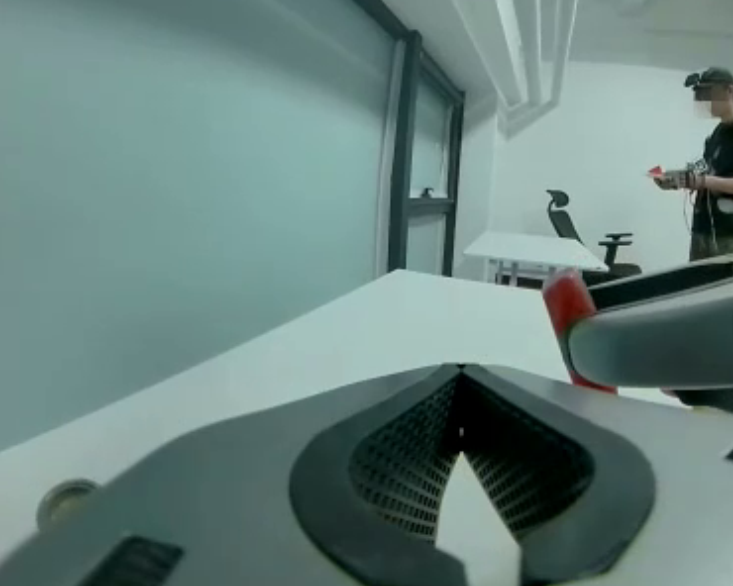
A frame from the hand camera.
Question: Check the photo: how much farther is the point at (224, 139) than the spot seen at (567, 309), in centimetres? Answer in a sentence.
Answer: The camera's distance to the point at (224, 139) is greater than its distance to the spot seen at (567, 309) by 61.1 centimeters.

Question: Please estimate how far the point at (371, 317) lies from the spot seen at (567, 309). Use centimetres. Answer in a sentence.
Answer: The point at (371, 317) and the spot seen at (567, 309) sit about 49.3 centimeters from each other.

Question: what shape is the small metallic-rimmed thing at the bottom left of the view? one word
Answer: Round

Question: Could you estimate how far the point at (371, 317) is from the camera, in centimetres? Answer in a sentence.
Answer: From the viewpoint of this photo, the point at (371, 317) is 58.3 centimeters away.

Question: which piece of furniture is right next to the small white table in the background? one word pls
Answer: Chair

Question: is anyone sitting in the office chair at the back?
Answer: No, the chair is empty.

